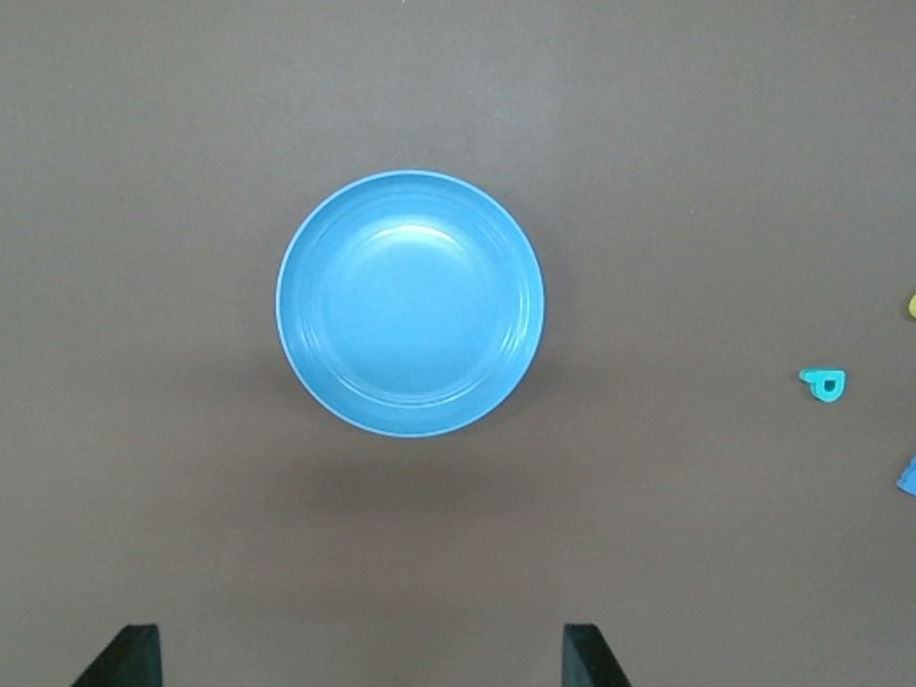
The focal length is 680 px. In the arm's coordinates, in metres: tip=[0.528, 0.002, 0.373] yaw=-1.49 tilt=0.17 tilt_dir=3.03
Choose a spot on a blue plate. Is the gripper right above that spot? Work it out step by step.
Blue plate: at (410, 299)
Spot straight below the gripper: (408, 337)
Offset right in the picture ≈ 0.002 m
Offset up in the picture ≈ 0.029 m
Picture right, in the arm's axes = (cos(yaw), sin(yaw)) = (cos(-1.49), sin(-1.49)) = (0.081, -0.997)
Picture up, in the arm's axes = (-sin(yaw), cos(yaw)) = (0.997, 0.081)
Move = offset right × picture right + offset up × picture up = 0.002 × (0.081, -0.997) + 0.029 × (0.997, 0.081) = (0.029, 0.000) m
New position = tip + move = (0.528, 0.002) + (0.029, 0.000) = (0.557, 0.002) m
Distance to move = √(0.029² + 0.000²) = 0.029 m
Lined up (within 0.02 m)? 0.029 ≥ 0.02, so no
